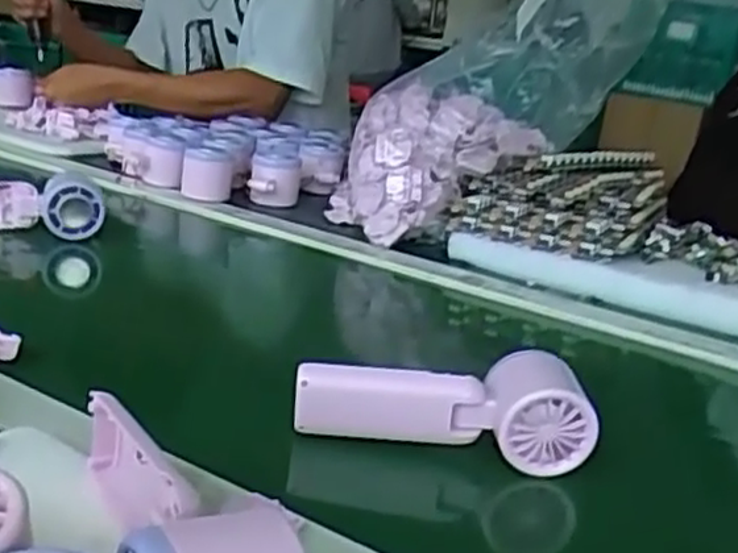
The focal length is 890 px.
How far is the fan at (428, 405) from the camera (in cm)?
51.5
